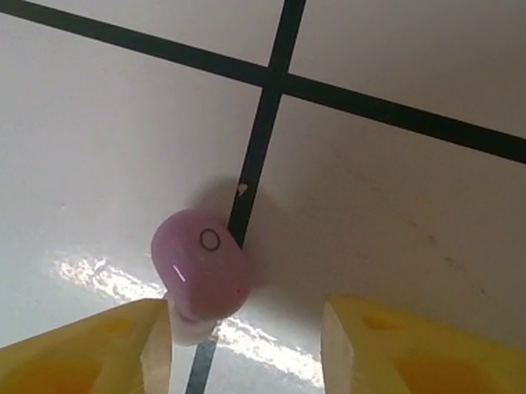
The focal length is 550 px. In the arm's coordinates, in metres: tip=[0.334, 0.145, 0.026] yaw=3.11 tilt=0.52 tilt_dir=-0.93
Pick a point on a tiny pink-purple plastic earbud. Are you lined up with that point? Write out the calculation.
Tiny pink-purple plastic earbud: pixel (201, 267)
Going straight down, the gripper lands at: (271, 295)
Error right in the picture ≈ -0.010 m
Error up in the picture ≈ 0.008 m
Picture right, in the arm's axes = (cos(yaw), sin(yaw)) = (cos(3.11), sin(3.11)) = (-1.000, 0.032)
Picture up, in the arm's axes = (-sin(yaw), cos(yaw)) = (-0.032, -1.000)
Move = error right * picture right + error up * picture up = -0.010 * (-1.000, 0.032) + 0.008 * (-0.032, -1.000) = (0.010, -0.008) m
Goal = tip + move = (0.334, 0.145) + (0.010, -0.008) = (0.344, 0.137) m
Length of the move = sqrt(0.010^2 + (-0.008)^2) = 0.013 m
Lined up (within 0.02 m)? 0.013 < 0.02, so yes
